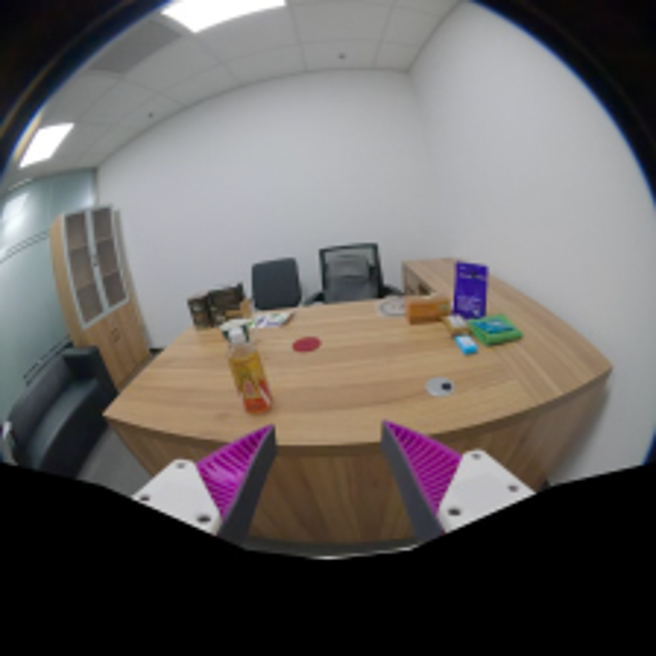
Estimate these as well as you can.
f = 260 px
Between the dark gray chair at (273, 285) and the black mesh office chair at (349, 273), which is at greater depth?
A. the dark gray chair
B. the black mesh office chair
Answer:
A.
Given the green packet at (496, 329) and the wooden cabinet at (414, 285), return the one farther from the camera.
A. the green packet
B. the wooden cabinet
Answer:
B.
